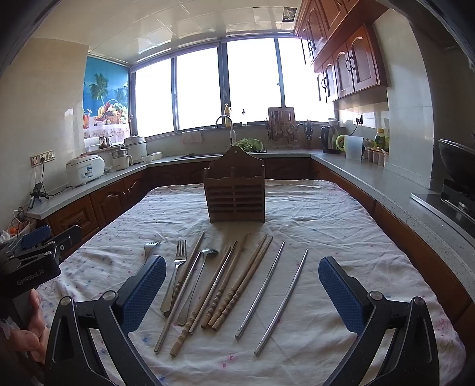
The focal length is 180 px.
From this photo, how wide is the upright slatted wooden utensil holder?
Approximately 14.4 cm.

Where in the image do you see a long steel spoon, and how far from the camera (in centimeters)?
x=197, y=284, 26.5 cm

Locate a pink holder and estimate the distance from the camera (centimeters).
I can't tell, because I don't see any pink holder.

